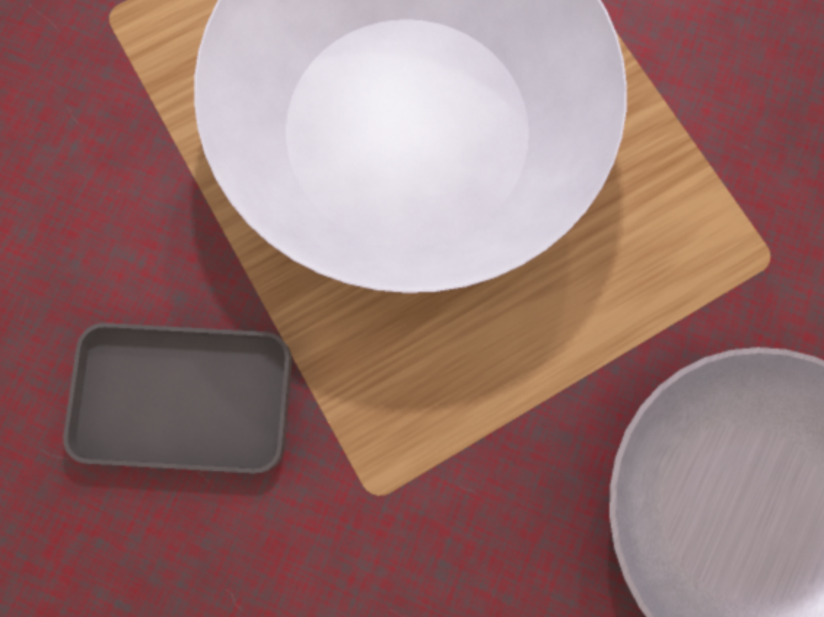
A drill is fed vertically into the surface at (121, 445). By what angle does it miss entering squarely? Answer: 0°
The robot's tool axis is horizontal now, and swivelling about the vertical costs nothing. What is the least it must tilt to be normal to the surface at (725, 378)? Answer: 43°
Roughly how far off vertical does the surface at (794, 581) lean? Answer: 89°
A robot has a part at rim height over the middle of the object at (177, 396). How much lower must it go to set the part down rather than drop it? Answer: 1.2 centimetres
